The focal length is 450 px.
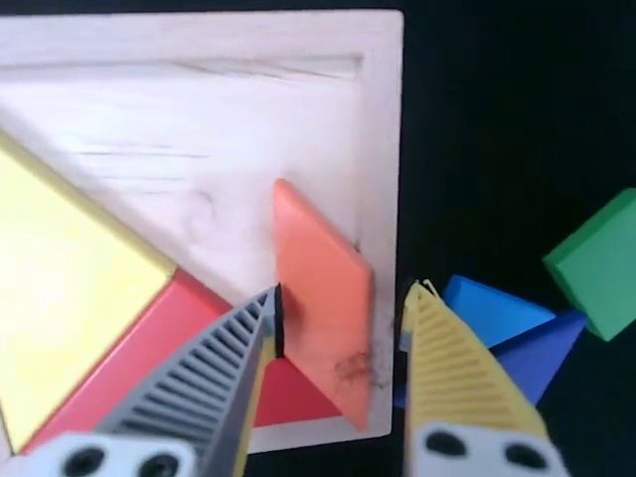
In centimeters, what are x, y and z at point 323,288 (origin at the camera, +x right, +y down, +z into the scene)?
(0.5, 1.6, 12.7)

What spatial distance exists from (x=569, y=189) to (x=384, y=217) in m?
0.061

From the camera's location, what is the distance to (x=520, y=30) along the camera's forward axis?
0.409 feet

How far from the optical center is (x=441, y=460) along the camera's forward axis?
7.0 cm

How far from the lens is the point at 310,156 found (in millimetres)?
124

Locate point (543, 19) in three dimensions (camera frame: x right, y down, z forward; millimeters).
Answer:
(65, -59, 125)

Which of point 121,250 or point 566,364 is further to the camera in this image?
point 566,364

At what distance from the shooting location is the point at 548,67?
129mm

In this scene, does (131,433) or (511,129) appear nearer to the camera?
(131,433)

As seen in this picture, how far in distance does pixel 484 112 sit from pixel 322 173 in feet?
0.164

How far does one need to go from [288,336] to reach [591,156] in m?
0.106

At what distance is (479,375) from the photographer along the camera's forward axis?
0.091m

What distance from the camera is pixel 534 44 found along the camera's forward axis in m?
0.126

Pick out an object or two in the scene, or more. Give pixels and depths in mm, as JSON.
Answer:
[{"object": "tray", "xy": [383, 119], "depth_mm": 121}]

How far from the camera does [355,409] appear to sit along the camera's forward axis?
0.457ft

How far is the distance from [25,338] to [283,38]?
0.104 meters

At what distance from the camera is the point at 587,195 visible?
140 mm
